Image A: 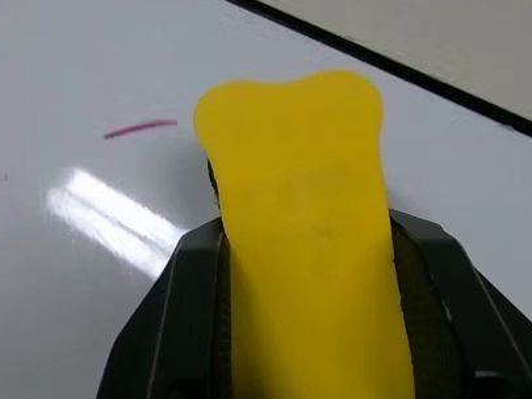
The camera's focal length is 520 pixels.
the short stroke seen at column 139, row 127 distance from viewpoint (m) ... 0.153
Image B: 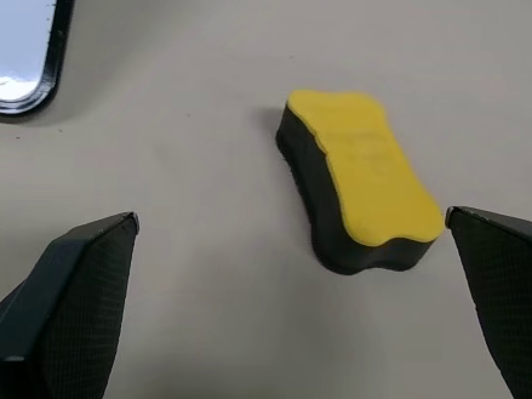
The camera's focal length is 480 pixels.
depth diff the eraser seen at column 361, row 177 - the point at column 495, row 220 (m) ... 0.061
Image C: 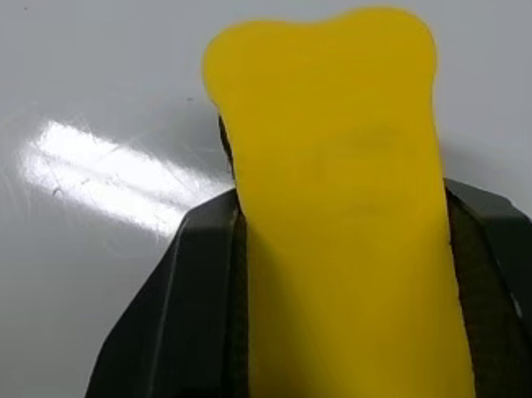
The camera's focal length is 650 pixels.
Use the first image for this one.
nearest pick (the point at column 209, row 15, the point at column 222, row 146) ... point at column 222, row 146
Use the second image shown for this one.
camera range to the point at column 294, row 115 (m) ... 0.165
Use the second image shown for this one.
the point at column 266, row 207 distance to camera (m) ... 0.165
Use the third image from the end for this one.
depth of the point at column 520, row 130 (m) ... 0.148
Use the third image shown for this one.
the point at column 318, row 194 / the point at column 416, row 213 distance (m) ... 0.014
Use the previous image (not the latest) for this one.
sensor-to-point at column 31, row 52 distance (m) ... 0.149
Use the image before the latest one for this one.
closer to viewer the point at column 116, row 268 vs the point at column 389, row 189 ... point at column 116, row 268
